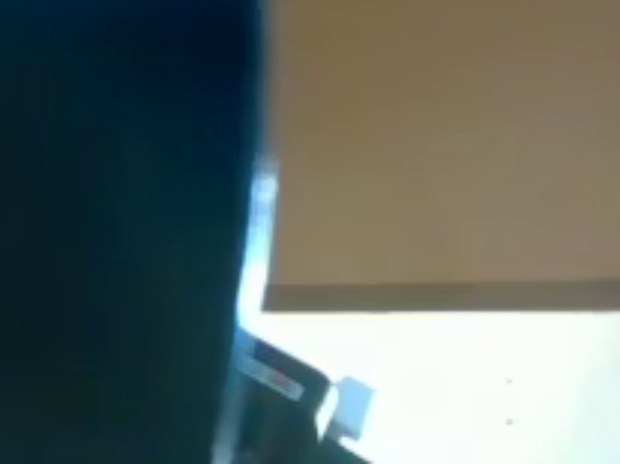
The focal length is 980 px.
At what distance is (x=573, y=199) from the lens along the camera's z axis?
988 mm

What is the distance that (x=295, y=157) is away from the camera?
91.9 centimetres

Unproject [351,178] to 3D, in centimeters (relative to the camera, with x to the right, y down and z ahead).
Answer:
(3.4, -5.2, 93.8)

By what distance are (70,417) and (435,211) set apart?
917 millimetres

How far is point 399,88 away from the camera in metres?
0.916

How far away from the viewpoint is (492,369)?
2800 mm

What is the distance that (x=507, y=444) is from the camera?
290.7 cm

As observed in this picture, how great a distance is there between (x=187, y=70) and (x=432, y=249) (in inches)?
36.84

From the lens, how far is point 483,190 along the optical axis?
96.8 centimetres

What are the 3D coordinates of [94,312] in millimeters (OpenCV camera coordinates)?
(-12, 5, 55)

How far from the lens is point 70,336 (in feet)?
0.183

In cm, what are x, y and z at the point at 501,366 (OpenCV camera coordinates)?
(48.0, 34.5, 279.9)

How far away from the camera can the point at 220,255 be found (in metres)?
0.056

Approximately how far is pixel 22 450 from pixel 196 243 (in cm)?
1.7

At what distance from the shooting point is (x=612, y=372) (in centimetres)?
285.2
